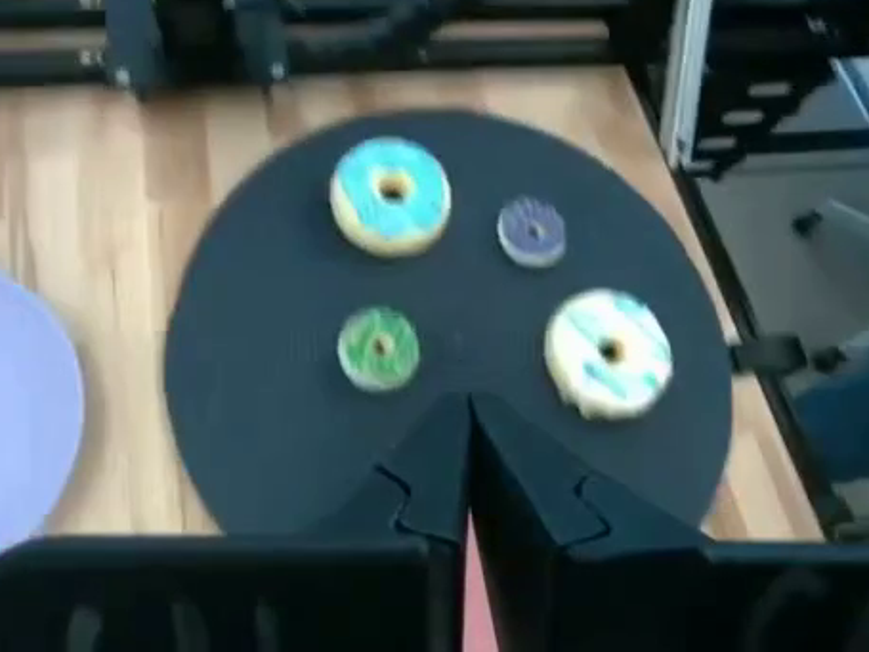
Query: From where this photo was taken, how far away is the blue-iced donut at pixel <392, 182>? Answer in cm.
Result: approximately 43 centimeters
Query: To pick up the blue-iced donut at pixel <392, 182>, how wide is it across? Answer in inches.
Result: approximately 3 inches
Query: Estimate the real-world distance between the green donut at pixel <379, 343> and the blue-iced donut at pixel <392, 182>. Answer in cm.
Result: approximately 12 centimeters
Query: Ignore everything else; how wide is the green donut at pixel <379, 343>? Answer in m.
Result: approximately 0.05 meters
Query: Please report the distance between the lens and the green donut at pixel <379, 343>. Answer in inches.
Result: approximately 15 inches
